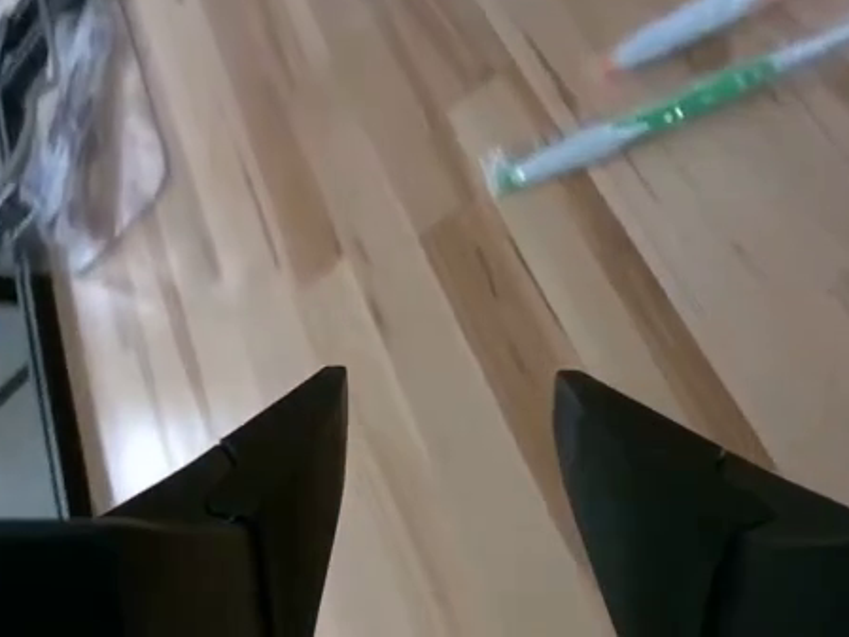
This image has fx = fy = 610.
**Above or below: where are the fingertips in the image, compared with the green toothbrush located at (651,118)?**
The fingertips appear below the green toothbrush located at (651,118) in the image.

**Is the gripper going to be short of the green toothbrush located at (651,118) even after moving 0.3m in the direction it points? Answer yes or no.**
no

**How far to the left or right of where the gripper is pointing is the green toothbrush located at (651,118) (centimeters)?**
10cm right or so.

